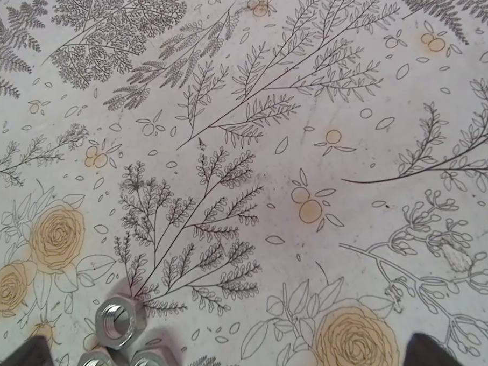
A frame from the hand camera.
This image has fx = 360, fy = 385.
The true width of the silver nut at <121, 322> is 2.7 cm.
